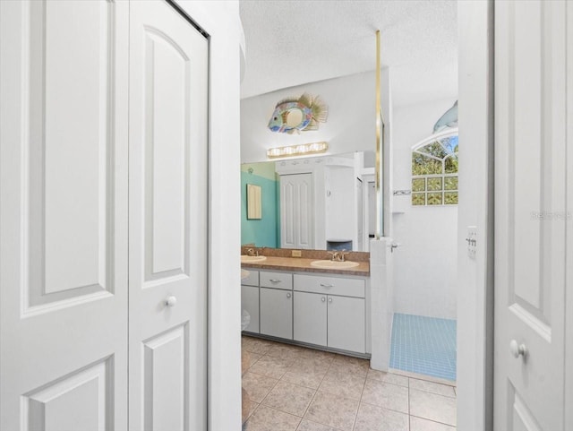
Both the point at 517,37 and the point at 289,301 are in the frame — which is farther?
the point at 289,301

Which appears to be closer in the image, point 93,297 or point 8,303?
point 8,303

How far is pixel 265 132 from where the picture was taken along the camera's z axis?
3.32 metres

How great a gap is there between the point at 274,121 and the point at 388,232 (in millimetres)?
1802

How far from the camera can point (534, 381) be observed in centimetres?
58

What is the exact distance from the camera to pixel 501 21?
0.79 metres

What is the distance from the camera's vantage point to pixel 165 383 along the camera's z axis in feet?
2.94

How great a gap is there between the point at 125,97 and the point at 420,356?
2.92 m

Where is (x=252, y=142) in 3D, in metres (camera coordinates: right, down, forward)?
(-0.41, -0.89, 3.38)

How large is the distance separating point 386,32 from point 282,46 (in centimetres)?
86

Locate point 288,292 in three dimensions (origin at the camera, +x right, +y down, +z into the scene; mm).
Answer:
(22, 757, 2721)

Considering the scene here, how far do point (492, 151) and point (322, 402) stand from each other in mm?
1829

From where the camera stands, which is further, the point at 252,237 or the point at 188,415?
the point at 252,237

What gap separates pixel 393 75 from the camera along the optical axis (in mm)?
2906

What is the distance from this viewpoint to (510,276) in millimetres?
730

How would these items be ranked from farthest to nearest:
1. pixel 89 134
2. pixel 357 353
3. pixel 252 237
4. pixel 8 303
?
pixel 252 237 > pixel 357 353 > pixel 89 134 > pixel 8 303

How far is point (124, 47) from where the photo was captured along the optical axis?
755 millimetres

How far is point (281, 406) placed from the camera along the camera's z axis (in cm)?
184

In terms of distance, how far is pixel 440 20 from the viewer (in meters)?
2.08

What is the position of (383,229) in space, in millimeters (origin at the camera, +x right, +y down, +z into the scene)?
(981, 145, 2795)

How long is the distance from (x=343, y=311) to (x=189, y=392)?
1.75 meters

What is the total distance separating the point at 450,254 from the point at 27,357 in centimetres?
379

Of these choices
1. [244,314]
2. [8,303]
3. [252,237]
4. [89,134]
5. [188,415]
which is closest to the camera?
[8,303]
